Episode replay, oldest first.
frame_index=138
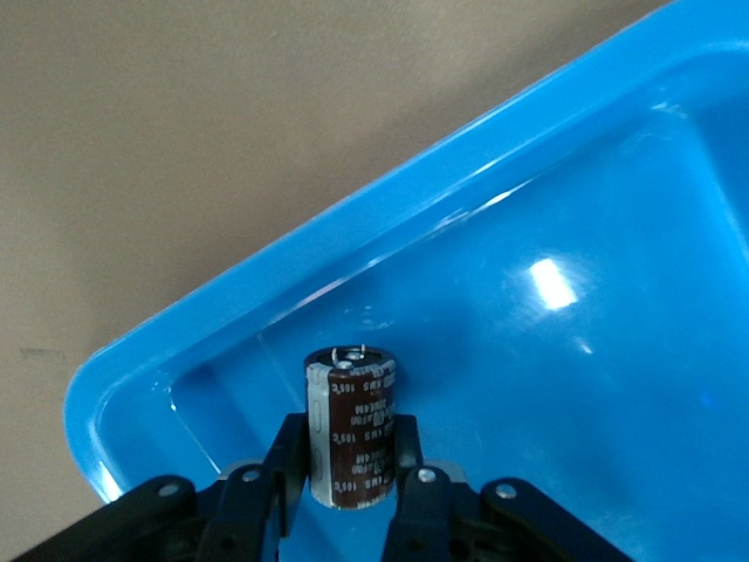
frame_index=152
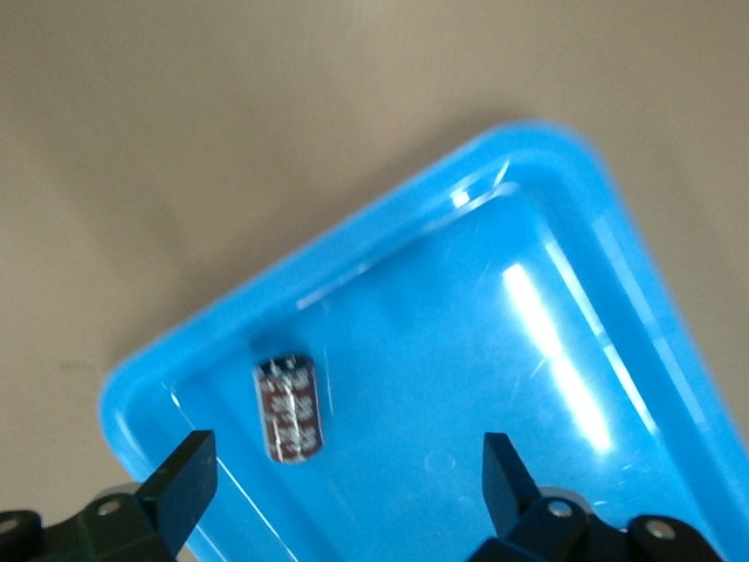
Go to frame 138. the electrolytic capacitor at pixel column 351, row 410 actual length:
0.052 m
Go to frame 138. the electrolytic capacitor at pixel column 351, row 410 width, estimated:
0.027 m
